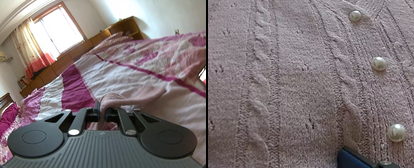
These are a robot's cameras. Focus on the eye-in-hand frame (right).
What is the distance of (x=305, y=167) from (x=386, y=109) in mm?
80

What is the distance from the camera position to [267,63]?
0.184m

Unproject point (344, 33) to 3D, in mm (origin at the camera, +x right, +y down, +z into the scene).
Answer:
(35, -52, 223)

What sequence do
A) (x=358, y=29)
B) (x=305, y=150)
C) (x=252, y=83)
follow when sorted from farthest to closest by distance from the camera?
(x=358, y=29), (x=252, y=83), (x=305, y=150)

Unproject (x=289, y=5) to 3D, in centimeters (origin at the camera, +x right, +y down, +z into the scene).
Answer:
(-2.2, -9.0, 24.0)

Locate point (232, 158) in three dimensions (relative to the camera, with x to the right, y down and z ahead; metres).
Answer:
(-0.052, 0.050, 0.134)

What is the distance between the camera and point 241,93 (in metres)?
0.163

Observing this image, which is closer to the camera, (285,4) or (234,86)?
(234,86)

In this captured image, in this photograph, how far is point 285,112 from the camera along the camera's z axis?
0.524 feet

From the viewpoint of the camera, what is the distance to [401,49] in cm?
22.3

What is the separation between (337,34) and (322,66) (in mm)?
50

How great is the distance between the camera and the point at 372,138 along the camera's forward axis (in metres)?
0.157

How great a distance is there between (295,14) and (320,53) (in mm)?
60

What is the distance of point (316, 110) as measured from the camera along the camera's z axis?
0.166 metres

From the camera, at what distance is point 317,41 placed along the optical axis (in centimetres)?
21.2

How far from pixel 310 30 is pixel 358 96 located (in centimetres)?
8.6

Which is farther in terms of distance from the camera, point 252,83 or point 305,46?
point 305,46

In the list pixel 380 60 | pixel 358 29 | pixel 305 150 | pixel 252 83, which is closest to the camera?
pixel 305 150

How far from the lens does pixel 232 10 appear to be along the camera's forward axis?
225 mm

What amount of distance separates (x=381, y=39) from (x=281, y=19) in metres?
0.108

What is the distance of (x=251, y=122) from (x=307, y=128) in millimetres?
41

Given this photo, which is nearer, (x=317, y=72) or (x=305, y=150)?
(x=305, y=150)

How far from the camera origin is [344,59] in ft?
0.656
